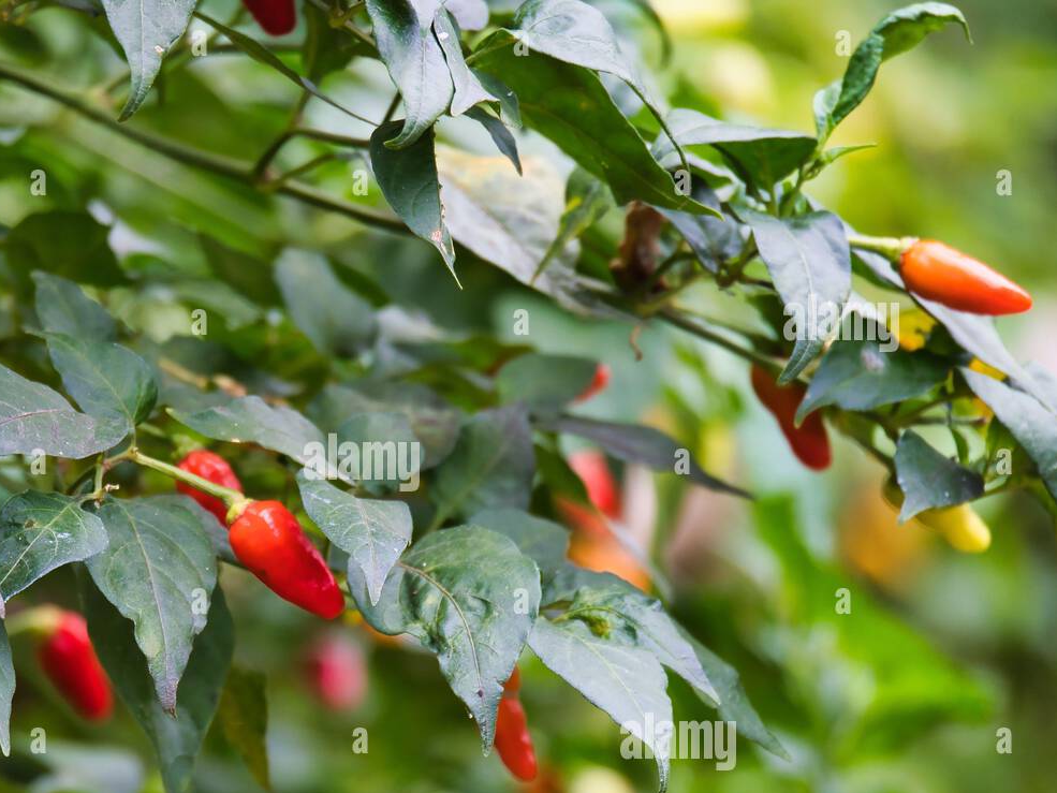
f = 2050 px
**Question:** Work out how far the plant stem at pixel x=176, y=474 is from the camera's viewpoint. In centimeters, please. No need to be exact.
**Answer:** 42 cm

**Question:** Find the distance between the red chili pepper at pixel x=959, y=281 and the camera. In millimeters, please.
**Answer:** 453 mm

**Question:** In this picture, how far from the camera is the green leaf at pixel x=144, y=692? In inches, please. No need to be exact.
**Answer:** 17 in

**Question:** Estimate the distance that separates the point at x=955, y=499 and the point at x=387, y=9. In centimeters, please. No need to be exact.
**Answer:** 17 cm

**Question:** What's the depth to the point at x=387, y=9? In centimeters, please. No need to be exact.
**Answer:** 40 cm

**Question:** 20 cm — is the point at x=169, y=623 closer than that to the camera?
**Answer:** no

